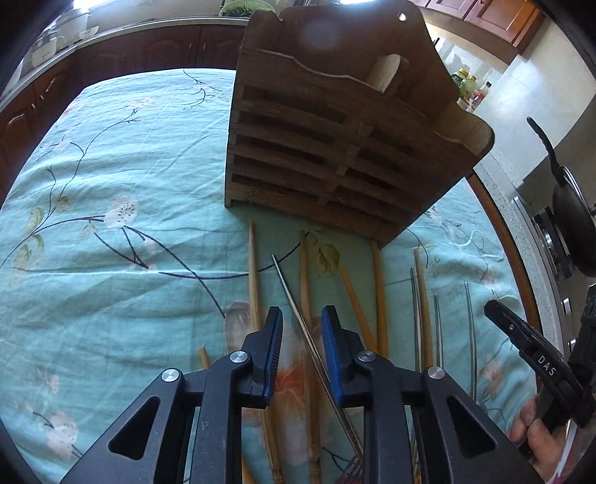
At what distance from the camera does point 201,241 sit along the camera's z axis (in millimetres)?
144

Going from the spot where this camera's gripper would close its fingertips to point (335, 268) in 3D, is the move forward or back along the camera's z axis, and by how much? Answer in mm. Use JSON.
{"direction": "forward", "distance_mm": 37}

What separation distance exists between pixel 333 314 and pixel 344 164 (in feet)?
0.28

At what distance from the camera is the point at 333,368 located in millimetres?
80

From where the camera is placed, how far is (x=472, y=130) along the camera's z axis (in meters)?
0.10

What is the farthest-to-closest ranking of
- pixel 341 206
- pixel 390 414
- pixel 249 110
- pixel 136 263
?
pixel 341 206 → pixel 136 263 → pixel 249 110 → pixel 390 414

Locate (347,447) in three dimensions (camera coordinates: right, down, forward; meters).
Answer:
(0.030, 0.125, 0.107)

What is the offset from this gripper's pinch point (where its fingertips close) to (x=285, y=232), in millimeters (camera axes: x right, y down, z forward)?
(-12, -52, 38)

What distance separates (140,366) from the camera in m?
0.10

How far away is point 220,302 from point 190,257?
0.04 meters

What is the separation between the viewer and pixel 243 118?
0.335 ft

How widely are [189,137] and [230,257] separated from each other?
0.14 m

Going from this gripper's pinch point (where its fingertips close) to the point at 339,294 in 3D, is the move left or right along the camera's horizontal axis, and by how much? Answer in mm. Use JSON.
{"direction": "right", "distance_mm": 27}

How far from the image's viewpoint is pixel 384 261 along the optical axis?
188 millimetres

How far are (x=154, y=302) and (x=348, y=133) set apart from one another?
146 mm

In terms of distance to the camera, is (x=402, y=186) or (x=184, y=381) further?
(x=402, y=186)

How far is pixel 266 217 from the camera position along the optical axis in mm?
169

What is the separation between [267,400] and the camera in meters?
0.07

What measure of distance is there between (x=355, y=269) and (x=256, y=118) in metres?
0.13

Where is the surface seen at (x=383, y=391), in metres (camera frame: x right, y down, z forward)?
(0.026, 0.044, 0.060)

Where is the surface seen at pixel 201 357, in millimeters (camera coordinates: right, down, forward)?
(-56, 58, 111)

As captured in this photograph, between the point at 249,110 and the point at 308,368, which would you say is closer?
the point at 249,110

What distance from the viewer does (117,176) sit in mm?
141

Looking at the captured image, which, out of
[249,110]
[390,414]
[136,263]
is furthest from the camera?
[136,263]

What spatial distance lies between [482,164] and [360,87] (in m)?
0.48

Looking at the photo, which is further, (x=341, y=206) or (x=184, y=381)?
(x=341, y=206)

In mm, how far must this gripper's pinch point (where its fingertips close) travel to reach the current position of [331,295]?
34
